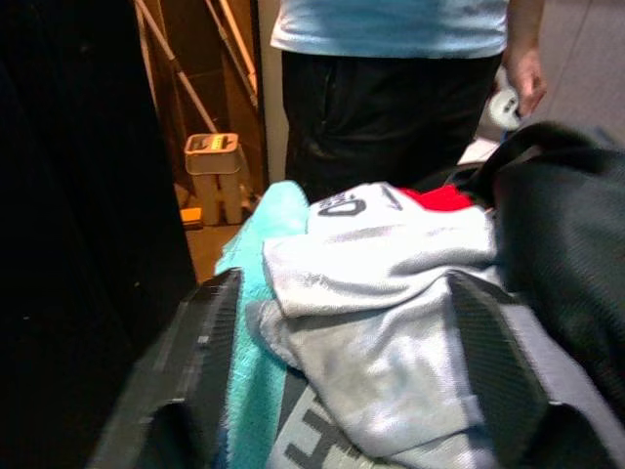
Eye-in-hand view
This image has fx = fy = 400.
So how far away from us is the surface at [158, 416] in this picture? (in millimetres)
Approx. 66 millimetres
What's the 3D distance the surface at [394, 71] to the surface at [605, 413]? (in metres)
Approx. 0.528 metres
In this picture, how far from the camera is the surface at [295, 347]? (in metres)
Approx. 0.132 metres
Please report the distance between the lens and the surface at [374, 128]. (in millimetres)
Approx. 561 millimetres
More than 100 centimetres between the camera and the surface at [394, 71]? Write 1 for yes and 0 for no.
0
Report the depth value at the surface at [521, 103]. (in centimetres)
Approx. 62.4 centimetres
